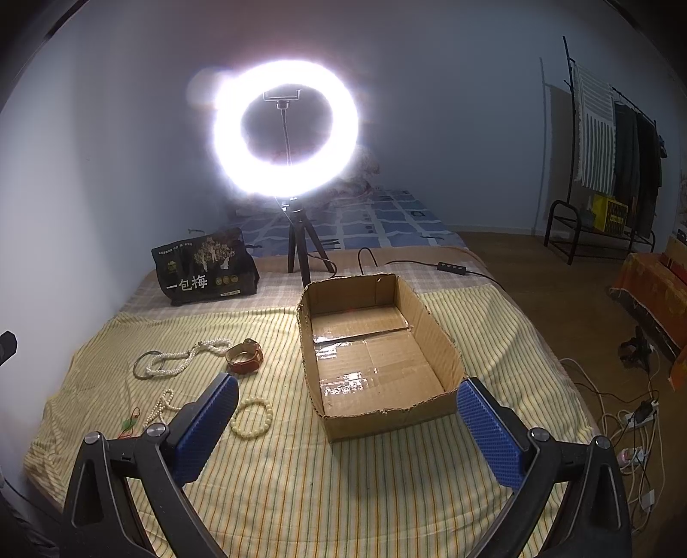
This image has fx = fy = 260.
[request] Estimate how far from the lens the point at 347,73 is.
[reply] ~1218 mm
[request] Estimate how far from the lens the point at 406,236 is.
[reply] ~834 mm
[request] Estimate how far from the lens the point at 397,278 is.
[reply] ~455 mm
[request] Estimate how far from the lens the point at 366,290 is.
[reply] ~466 mm
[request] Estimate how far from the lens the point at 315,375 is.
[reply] ~329 mm
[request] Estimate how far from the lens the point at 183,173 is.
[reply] ~824 mm
